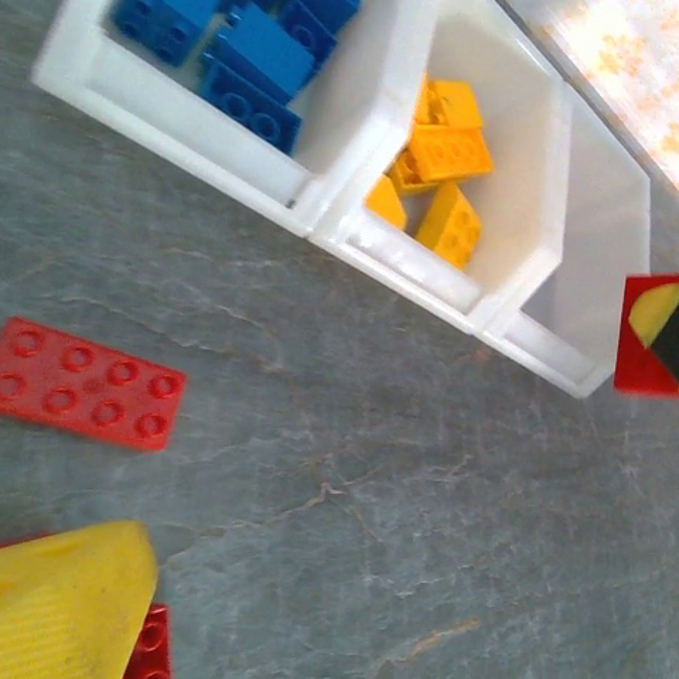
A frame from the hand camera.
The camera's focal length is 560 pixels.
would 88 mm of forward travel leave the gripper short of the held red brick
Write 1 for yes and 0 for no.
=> 1
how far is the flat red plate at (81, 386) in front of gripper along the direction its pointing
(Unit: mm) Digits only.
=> 101
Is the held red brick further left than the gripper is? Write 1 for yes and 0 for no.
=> 0
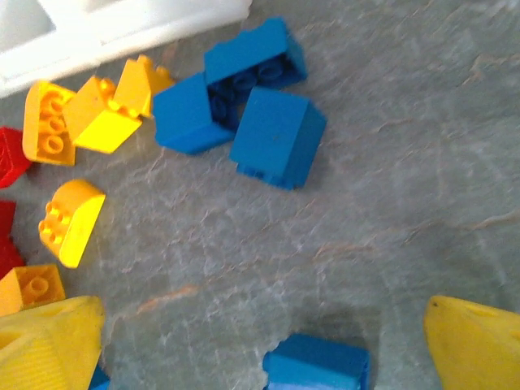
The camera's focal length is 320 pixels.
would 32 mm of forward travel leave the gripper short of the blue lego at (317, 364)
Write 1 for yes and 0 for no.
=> 0
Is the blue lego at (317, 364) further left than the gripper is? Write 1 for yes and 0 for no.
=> 0
